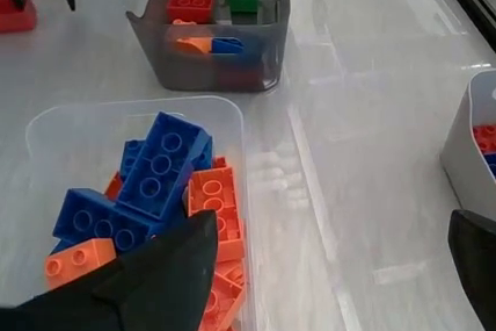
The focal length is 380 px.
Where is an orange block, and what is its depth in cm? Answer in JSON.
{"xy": [89, 254], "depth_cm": 21.0}
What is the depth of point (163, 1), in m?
0.440
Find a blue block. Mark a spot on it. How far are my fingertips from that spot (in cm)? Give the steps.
Where the fingertips would meet: pixel (331, 232), depth ≈ 10.9 cm
Blue block: pixel (151, 192), depth ≈ 24.3 cm
Ahead = object depth − fingertip depth = 24.3 − 10.9 = 13.4 cm
Right of the fingertips ≈ -10.4 cm
Down from the fingertips ≈ -0.3 cm
Total distance = √(ahead² + right² + down²) = √(13.4² + (-10.4)² + (-0.3)²) = 17.0 cm
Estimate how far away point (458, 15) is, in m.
0.479
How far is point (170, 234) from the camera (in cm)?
8.9
